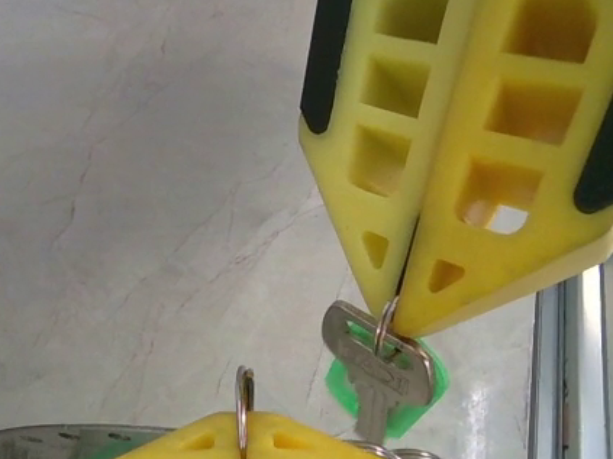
In the real scene, the spot at <570, 42> and the silver key seen at <377, 371> are separated by 6.4 cm, point to point.
The spot at <478, 201> has a depth from the camera of 9.2 cm.
From the lens, the silver key seen at <377, 371> is about 11.0 cm away.
Along the camera's viewing axis, the spot at <519, 325> is 28.4 cm out.
